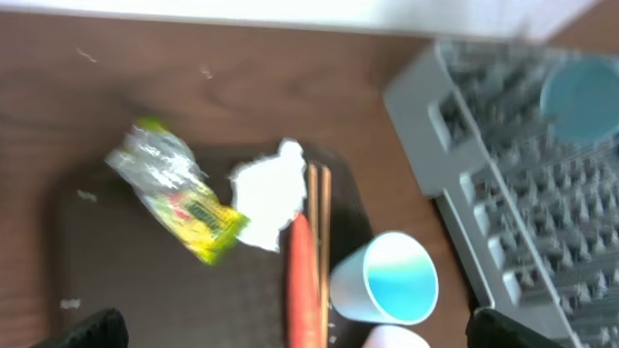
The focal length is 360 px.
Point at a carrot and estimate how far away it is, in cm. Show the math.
Position in the image: (303, 317)
Endpoints: (287, 289), (316, 289)
Size in the image = 316 - 287 = 29 px
True size ≈ 2.6 cm
Depth = focal length · true size / size in the image = 360 · 2.6 / 29 = 32.3 cm
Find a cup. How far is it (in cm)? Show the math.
Position in the image: (382, 279)
Endpoints: (331, 277), (437, 277)
Size in the image = 437 - 331 = 106 px
True size ≈ 9.6 cm
Depth = focal length · true size / size in the image = 360 · 9.6 / 106 = 32.6 cm
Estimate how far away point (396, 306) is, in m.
0.320
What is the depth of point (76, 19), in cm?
35.8
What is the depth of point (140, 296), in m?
0.291
